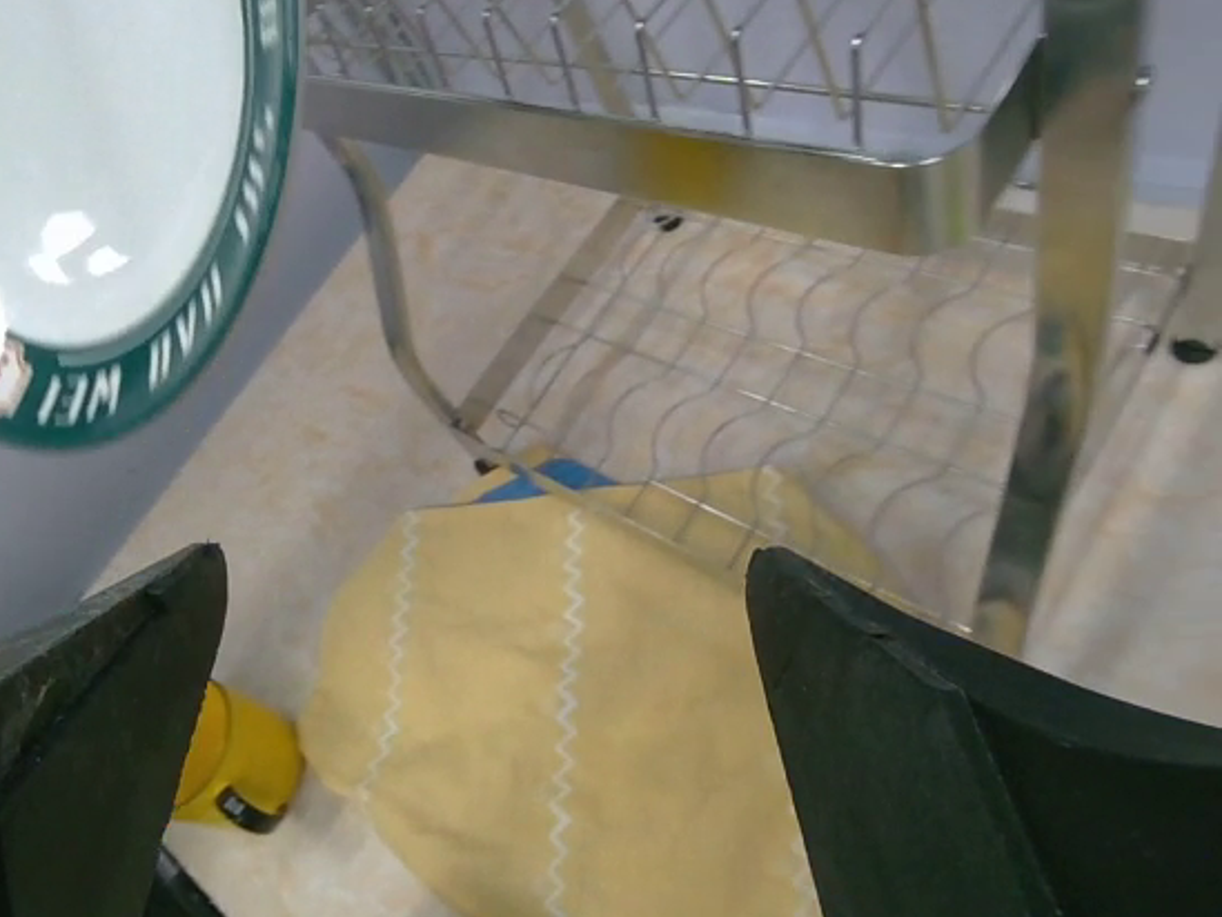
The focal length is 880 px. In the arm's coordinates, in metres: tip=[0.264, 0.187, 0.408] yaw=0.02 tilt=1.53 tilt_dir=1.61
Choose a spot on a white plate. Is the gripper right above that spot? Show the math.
White plate: pixel (61, 174)
Going straight down, the gripper lands at: (802, 912)
Gap right in the image: about -0.109 m
Gap up in the image: about 0.120 m
Image right, in the arm's axes = (cos(yaw), sin(yaw)) = (cos(0.02), sin(0.02)) = (1.000, 0.020)
Image up, in the arm's axes = (-sin(yaw), cos(yaw)) = (-0.020, 1.000)
Move = gap right * image right + gap up * image up = -0.109 * (1.000, 0.020) + 0.120 * (-0.020, 1.000) = (-0.111, 0.118) m
Target = tip + move = (0.264, 0.187) + (-0.111, 0.118) = (0.153, 0.305) m
Distance to move = sqrt((-0.111)^2 + 0.118^2) = 0.162 m
Lined up (within 0.02 m)? 0.162 >= 0.02, so no
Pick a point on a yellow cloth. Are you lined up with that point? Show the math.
Yellow cloth: pixel (537, 704)
Going straight down, the gripper lands at: (802, 912)
Gap right in the image: about -0.136 m
Gap up in the image: about 0.125 m
Image right, in the arm's axes = (cos(yaw), sin(yaw)) = (cos(0.02), sin(0.02)) = (1.000, 0.020)
Image up, in the arm's axes = (-sin(yaw), cos(yaw)) = (-0.020, 1.000)
Move = gap right * image right + gap up * image up = -0.136 * (1.000, 0.020) + 0.125 * (-0.020, 1.000) = (-0.139, 0.122) m
Target = tip + move = (0.264, 0.187) + (-0.139, 0.122) = (0.125, 0.309) m
Distance to move = sqrt((-0.139)^2 + 0.122^2) = 0.185 m
Lined up (within 0.02 m)? 0.185 >= 0.02, so no
